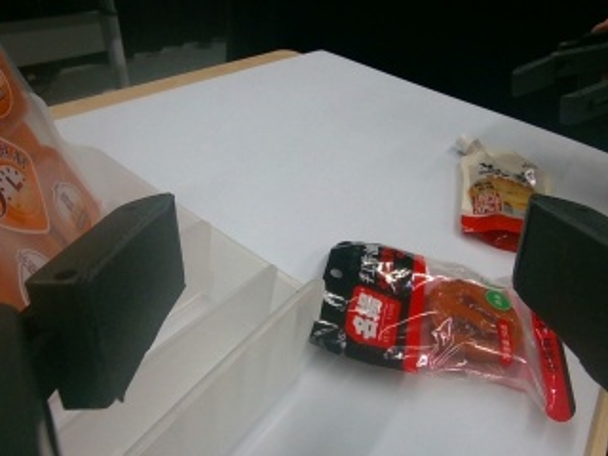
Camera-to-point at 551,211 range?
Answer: 8.7 cm
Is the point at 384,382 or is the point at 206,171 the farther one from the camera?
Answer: the point at 206,171
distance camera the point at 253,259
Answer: 22.6 cm
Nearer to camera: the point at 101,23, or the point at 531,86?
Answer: the point at 531,86
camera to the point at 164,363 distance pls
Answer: 17.9 cm
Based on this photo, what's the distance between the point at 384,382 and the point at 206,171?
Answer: 24.5 cm
